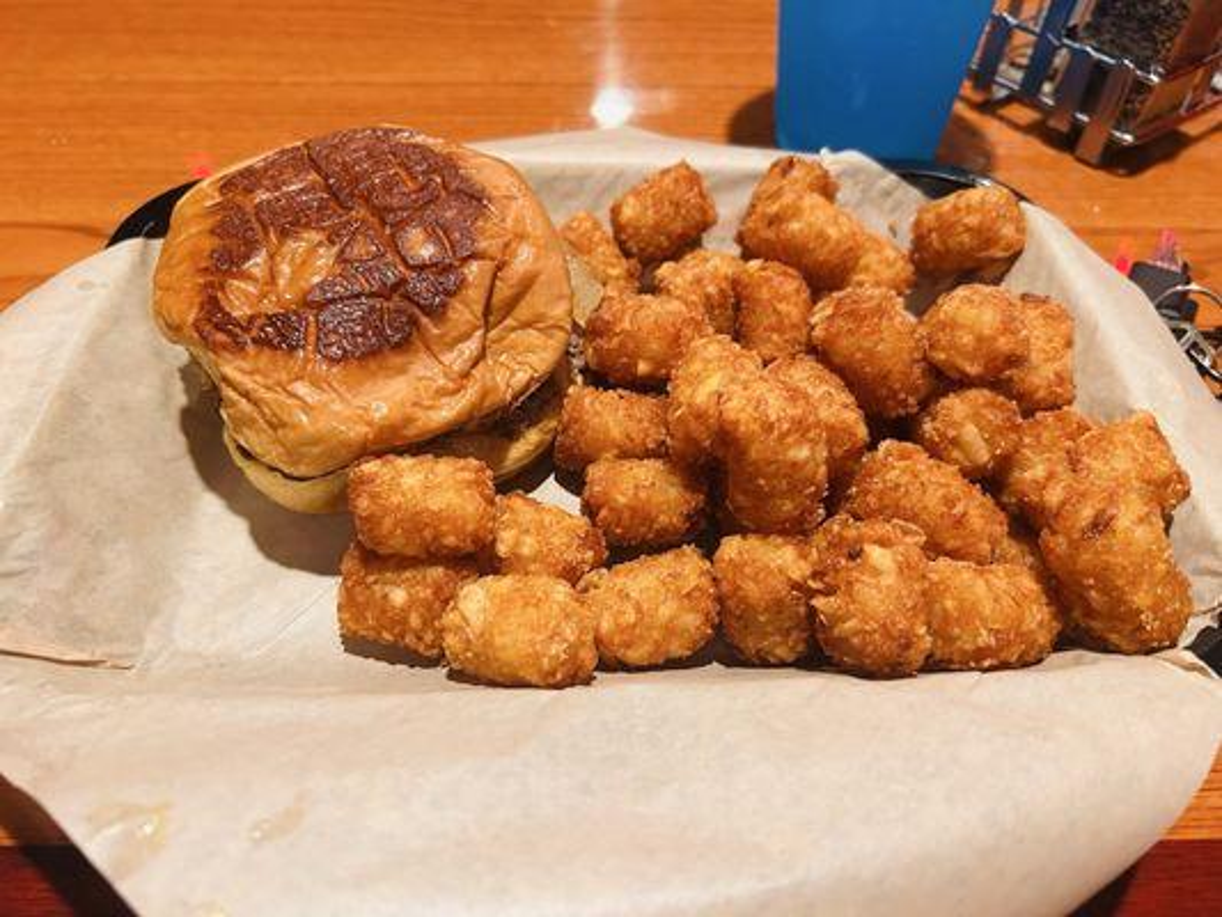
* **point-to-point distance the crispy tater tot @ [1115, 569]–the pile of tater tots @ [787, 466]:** 8.1 cm
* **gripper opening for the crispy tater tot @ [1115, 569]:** 2.8 cm
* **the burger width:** 10.5 cm
